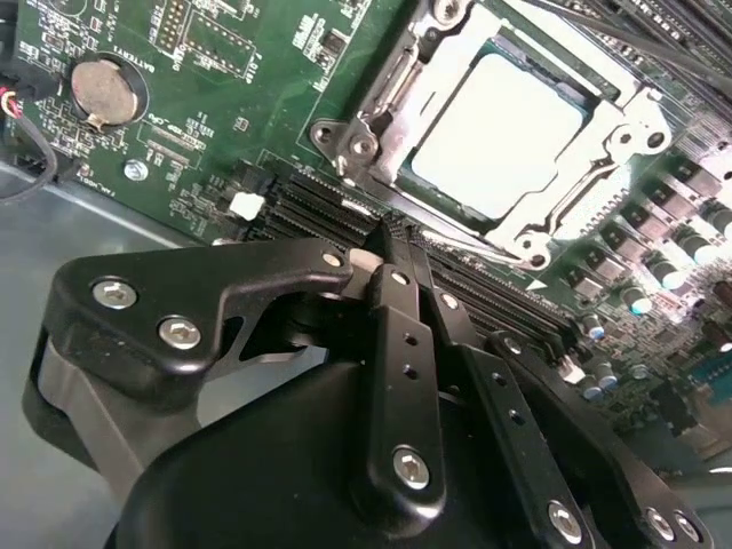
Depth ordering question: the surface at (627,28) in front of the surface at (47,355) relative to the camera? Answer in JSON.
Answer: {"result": false}
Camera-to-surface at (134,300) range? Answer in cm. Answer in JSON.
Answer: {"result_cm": 7.1}
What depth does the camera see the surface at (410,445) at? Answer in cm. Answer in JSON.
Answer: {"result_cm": 6.6}
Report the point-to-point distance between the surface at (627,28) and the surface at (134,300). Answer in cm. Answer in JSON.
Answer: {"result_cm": 14.7}
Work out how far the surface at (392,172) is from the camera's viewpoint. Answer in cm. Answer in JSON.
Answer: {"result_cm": 15.1}
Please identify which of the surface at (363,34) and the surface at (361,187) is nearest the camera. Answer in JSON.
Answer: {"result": "surface at (363,34)"}
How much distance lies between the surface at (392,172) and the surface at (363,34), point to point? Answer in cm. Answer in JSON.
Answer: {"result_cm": 4.2}
